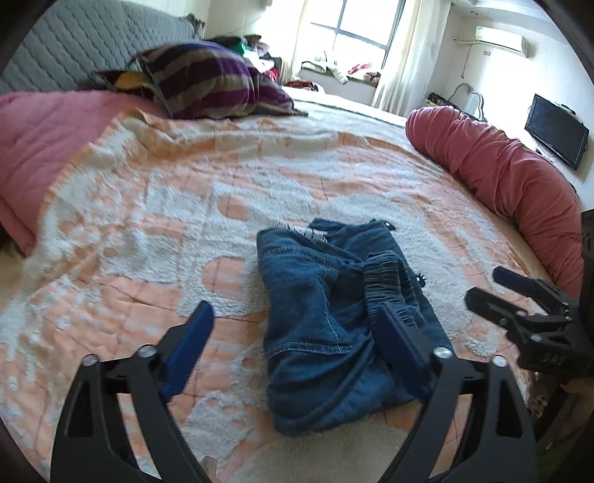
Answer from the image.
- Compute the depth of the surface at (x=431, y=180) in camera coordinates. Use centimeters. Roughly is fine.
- approx. 58 cm
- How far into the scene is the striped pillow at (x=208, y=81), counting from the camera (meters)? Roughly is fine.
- approx. 0.44 m
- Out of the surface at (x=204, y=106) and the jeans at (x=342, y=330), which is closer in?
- the jeans at (x=342, y=330)
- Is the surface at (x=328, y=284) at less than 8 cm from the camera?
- no
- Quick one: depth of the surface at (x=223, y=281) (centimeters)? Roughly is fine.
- approx. 22 cm
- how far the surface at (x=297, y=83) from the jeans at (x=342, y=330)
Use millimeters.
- approx. 2602 mm
